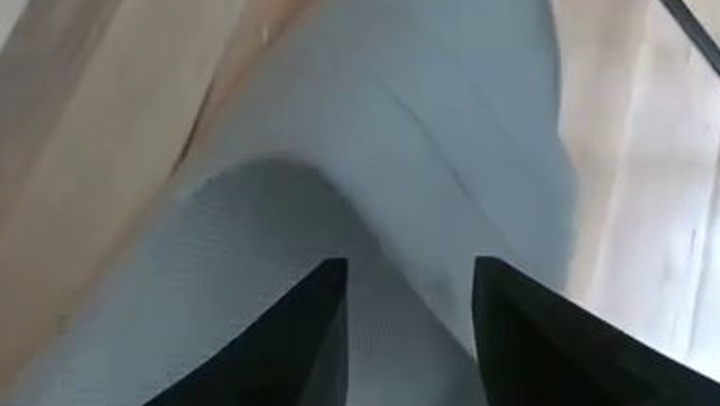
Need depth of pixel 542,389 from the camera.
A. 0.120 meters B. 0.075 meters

B

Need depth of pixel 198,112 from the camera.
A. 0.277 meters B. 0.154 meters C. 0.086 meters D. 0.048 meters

B

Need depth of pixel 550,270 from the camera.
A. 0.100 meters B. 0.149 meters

B

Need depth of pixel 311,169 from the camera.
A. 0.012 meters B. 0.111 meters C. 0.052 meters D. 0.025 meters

B

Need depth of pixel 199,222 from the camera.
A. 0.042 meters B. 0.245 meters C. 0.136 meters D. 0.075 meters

C

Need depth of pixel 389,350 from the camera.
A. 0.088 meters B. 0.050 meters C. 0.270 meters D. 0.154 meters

D

